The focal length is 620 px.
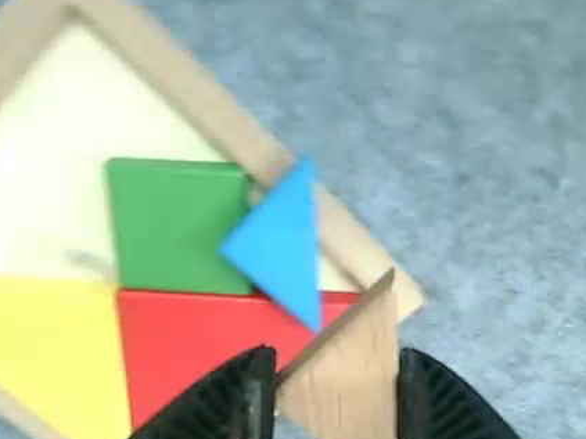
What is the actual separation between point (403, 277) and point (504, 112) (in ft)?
0.168

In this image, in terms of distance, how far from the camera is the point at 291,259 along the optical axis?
160 mm

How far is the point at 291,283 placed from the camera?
16.1 cm

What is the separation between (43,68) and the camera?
164 mm

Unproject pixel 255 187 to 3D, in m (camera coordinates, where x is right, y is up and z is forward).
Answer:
(-0.010, 0.008, 0.166)

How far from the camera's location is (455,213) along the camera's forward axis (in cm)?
17.0

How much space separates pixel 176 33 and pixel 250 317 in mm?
76

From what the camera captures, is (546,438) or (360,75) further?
(546,438)

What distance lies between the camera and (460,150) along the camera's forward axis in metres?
0.165

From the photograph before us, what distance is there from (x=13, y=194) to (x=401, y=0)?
0.113 metres

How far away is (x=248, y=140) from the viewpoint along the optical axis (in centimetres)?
16.2

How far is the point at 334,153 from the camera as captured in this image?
6.60 inches

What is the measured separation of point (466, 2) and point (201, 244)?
91 mm

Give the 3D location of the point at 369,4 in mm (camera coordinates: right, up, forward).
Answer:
(19, 53, 156)

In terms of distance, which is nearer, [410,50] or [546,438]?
[410,50]

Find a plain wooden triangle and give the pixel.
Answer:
(352,407)

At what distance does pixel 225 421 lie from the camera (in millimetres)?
102
